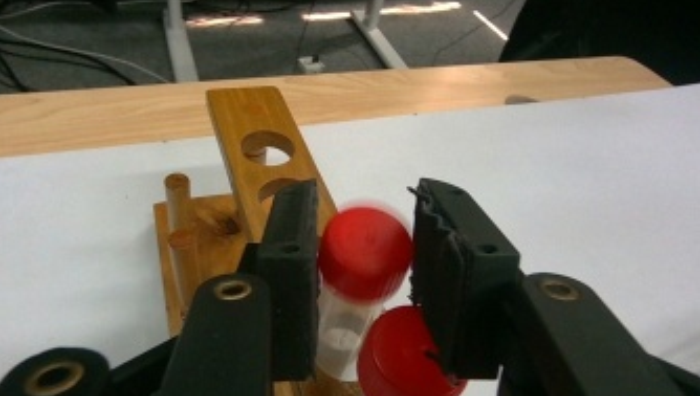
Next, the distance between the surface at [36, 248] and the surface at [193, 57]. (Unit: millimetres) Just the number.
1394

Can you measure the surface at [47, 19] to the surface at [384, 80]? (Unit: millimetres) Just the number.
1531

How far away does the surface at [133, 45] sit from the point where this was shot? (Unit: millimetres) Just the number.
1467

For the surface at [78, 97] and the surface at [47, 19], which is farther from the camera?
surface at [47, 19]

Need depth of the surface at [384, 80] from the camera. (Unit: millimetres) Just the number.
452

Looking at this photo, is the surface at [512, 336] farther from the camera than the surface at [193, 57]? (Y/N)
N.

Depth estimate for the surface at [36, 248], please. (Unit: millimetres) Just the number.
227

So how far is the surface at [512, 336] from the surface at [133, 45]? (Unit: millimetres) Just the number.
1666

